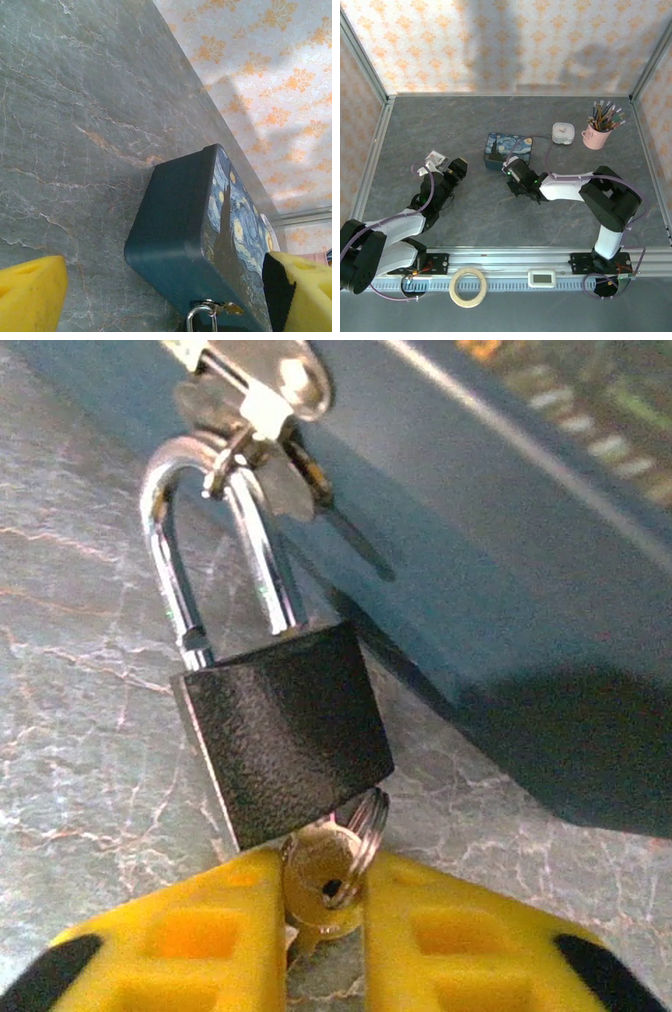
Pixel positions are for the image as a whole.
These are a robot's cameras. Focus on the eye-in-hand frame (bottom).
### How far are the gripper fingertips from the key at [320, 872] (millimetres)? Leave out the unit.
8

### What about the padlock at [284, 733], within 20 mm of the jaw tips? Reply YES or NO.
NO

